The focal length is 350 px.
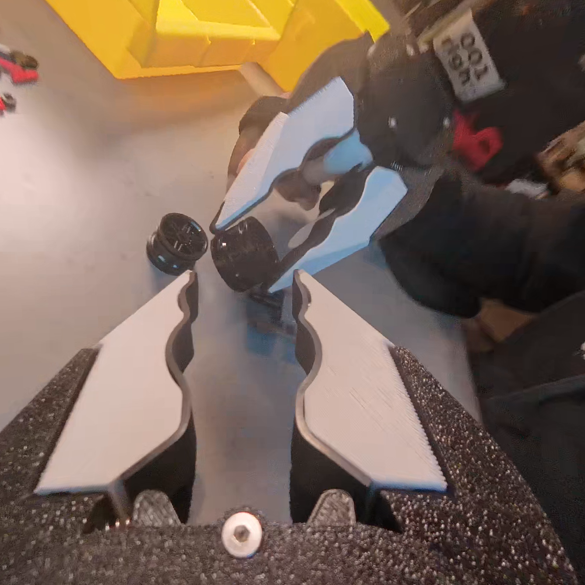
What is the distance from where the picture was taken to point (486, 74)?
0.20m

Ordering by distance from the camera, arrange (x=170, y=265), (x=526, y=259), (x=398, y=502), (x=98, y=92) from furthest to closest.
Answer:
(x=526, y=259) > (x=98, y=92) > (x=170, y=265) > (x=398, y=502)

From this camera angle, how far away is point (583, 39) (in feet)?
0.52

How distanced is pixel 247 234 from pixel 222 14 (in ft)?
1.13

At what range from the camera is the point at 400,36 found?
20.5 centimetres

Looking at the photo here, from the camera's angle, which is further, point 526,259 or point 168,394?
point 526,259

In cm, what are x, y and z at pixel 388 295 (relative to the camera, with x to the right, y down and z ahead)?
(9.1, 0.6, 36.7)

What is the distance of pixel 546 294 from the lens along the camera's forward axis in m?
0.42

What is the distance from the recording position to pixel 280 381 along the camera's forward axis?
0.22m

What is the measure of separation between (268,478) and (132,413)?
0.13m

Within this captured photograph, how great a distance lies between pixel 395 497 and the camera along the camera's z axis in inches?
2.45

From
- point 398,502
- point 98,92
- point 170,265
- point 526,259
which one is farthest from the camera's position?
point 526,259

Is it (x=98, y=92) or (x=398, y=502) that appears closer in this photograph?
(x=398, y=502)

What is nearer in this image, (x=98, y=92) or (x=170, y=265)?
(x=170, y=265)

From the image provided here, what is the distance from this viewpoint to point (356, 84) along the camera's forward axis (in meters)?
0.19

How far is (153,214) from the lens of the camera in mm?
214

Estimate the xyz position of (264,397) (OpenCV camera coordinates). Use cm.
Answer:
(-1.9, 6.3, 20.1)

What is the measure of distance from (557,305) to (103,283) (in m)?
0.41

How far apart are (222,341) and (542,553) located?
16.6 cm

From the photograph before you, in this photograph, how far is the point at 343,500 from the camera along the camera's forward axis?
0.195 ft

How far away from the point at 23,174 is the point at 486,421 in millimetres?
414

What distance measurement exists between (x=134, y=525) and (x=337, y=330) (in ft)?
0.23

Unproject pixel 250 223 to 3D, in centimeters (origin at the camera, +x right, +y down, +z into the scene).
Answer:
(-2.1, -3.0, 16.2)
